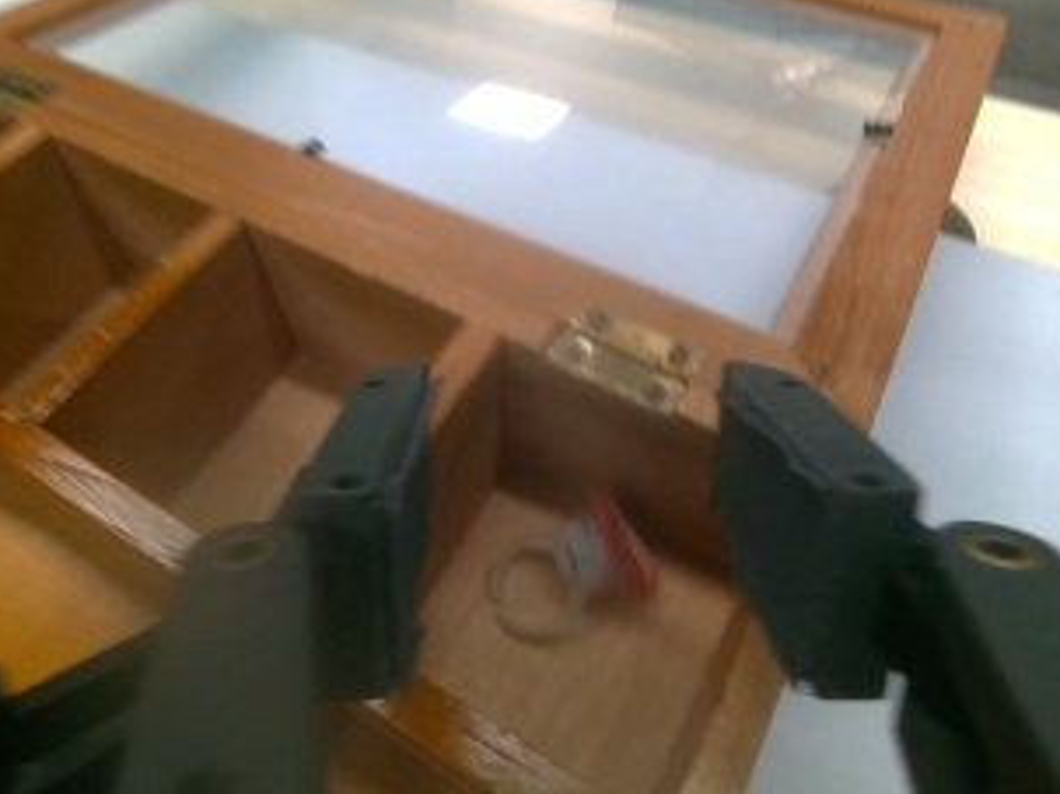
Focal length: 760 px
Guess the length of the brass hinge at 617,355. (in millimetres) 25 millimeters.
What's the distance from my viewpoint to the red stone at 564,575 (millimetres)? 160 millimeters.
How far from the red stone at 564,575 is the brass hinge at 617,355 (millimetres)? 52 millimeters.
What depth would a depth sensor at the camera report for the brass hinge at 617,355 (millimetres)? 136 millimeters.
